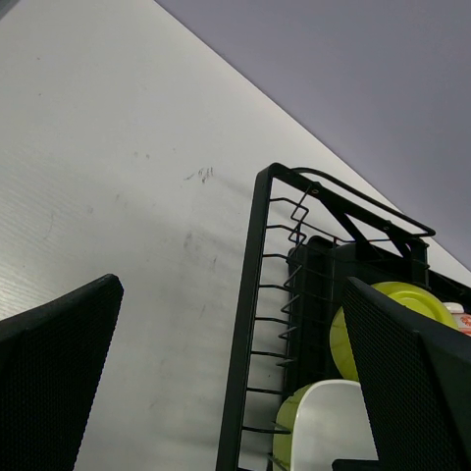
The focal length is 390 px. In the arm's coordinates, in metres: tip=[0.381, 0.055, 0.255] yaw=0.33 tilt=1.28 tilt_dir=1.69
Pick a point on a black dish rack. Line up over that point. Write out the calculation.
Black dish rack: pixel (321, 233)
Where the gripper would land: (79, 329)
Gap right in the image ≈ 0.296 m
Gap up in the image ≈ 0.151 m
Image right, in the arm's axes = (cos(yaw), sin(yaw)) = (cos(0.33), sin(0.33)) = (0.946, 0.324)
Image up, in the arm's axes = (-sin(yaw), cos(yaw)) = (-0.324, 0.946)
Move = gap right * image right + gap up * image up = 0.296 * (0.946, 0.324) + 0.151 * (-0.324, 0.946) = (0.231, 0.239) m
Target = tip + move = (0.381, 0.055) + (0.231, 0.239) = (0.612, 0.294) m
Distance to move = sqrt(0.231^2 + 0.239^2) = 0.332 m
Lined up already (within 0.02 m)? 0.332 >= 0.02, so no
